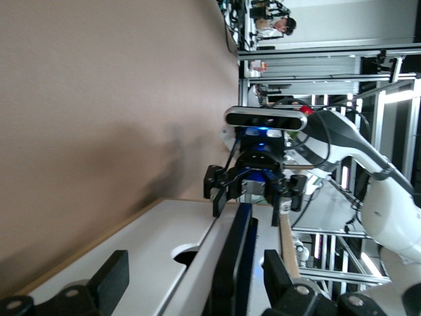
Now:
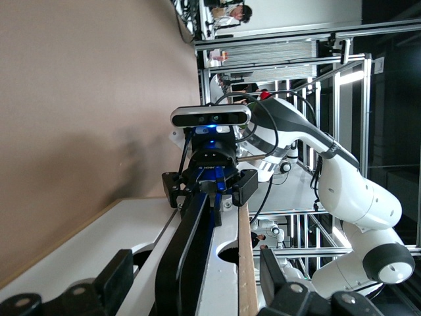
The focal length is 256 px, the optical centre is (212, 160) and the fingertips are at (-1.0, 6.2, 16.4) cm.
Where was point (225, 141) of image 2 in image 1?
[275, 145]
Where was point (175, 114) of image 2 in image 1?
[229, 112]
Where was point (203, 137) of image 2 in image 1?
[252, 139]
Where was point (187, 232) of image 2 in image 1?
[239, 234]
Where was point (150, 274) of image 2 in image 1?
[198, 276]
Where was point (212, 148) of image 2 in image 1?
[261, 150]
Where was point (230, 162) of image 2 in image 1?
[277, 167]
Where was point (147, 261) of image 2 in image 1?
[194, 261]
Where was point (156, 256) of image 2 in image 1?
[203, 258]
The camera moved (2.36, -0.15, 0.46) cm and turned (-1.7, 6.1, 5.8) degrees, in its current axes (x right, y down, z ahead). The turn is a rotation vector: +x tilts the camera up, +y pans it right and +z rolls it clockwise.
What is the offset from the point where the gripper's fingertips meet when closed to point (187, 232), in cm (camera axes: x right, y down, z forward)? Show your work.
In image 1: (239, 234)
Lens distortion: small
With the camera's turn undone = (239, 234) rotated by (1.7, -6.1, -5.8) degrees = (218, 224)
Disparity in x = 218 − 187 = 31 px
Pixels from centre = 218 − 212 = 6 px
Depth = (focal length × move right − pixels from centre × move ahead) / disparity = (256 × 2.36 − 6 × 0.46) / 31 = (604.16 − 2.76) / 31 = 601.4 / 31 = 19.4 cm
Right of the camera = (x − centre x) × depth / focal length = (187 − 212) × 19.4 / 256 = -1.9 cm
Down from the camera = (y − centre y) × depth / focal length = (232 − 160) × 19.4 / 256 = 5.5 cm
From the fingertips = (right, down, depth) − fingertips = (-1.9, 5.5, 19.4) − (-1.0, 6.2, 16.4) = (-0.9, -0.7, 3.0) cm
Is that point where the fingertips would close? no
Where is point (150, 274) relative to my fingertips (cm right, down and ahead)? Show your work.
In image 1: (198, 276)
Lens distortion: small
With the camera's turn undone = (198, 276) rotated by (1.7, -6.1, -5.8) degrees = (182, 270)
Disparity in x = 182 − 150 = 32 px
Pixels from centre = 182 − 212 = -30 px
Depth = (focal length × move right − pixels from centre × move ahead) / disparity = (256 × 2.36 − (-30) × 0.46) / 32 = (604.16 − (-13.8)) / 32 = 617.96 / 32 = 19.3 cm
Right of the camera = (x − centre x) × depth / focal length = (150 − 212) × 19.3 / 256 = -4.7 cm
Down from the camera = (y − centre y) × depth / focal length = (274 − 160) × 19.3 / 256 = 8.6 cm
From the fingertips = (right, down, depth) − fingertips = (-4.7, 8.6, 19.3) − (-1.0, 6.2, 16.4) = (-3.7, 2.4, 2.9) cm
Is that point where the fingertips would close? no
